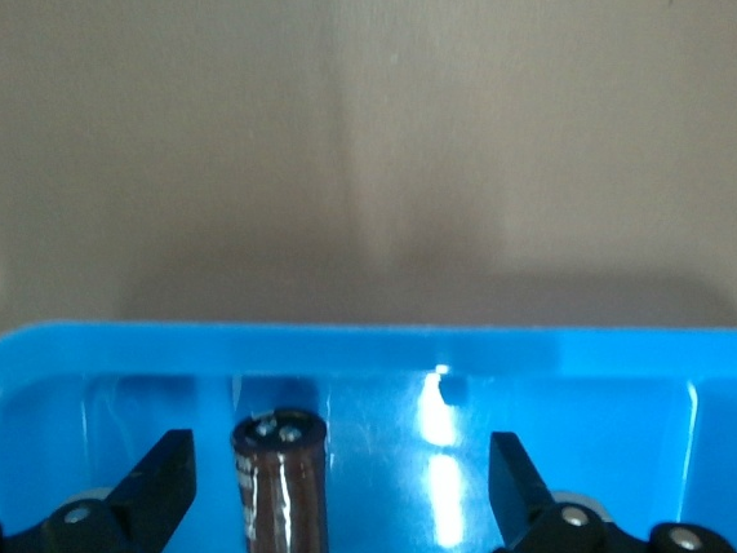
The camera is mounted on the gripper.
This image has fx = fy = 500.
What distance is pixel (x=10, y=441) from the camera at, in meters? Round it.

0.15 m

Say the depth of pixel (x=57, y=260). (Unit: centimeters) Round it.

16 cm

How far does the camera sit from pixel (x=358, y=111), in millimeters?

157 mm

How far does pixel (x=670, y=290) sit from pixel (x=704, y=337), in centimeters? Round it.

3 cm

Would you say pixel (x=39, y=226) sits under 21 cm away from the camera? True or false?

true

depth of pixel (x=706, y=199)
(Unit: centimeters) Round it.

17 cm

